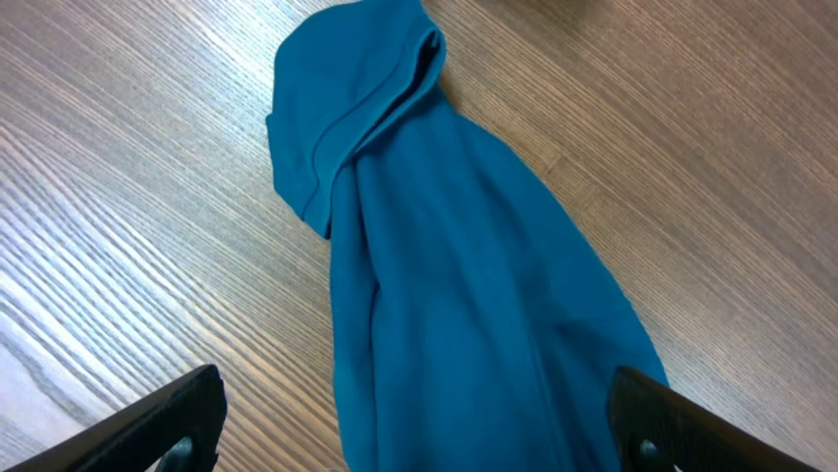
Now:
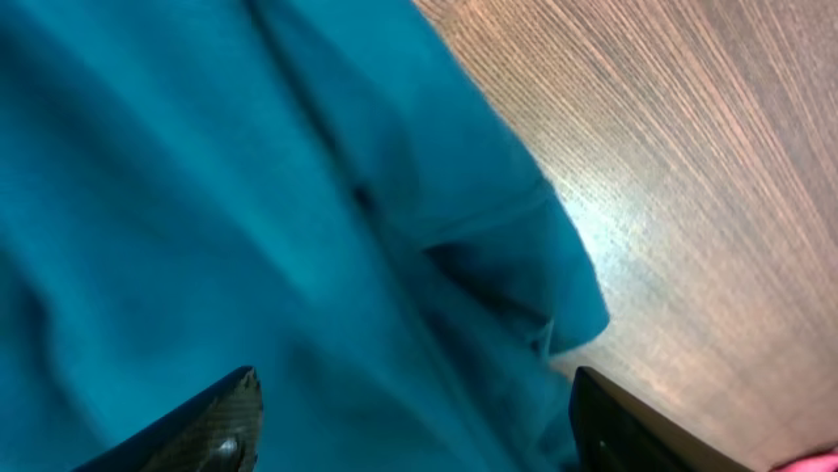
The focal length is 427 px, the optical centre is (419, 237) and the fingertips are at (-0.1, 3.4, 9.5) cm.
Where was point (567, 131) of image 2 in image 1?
[654, 280]
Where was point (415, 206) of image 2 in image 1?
[548, 305]
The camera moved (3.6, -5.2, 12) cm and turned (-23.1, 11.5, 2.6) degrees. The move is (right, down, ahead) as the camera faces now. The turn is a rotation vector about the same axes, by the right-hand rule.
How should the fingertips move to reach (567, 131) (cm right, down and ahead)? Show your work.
In image 1: (654, 280)
Lens distortion: small, but the shift is too small to rely on once the turn is undone
Depth ≈ 18.7 cm
Right of the camera = (x − centre x) × depth ÷ focal length = (567 − 419) × 18.7 ÷ 427 = 6.5 cm
Down from the camera = (y − centre y) × depth ÷ focal length = (131 − 237) × 18.7 ÷ 427 = -4.6 cm
Offset = (right, down, depth) − fingertips = (6.5, -4.6, 18.7) − (-0.1, 3.4, 9.5) = (6.6, -8.0, 9.2) cm
Between the fingers? no
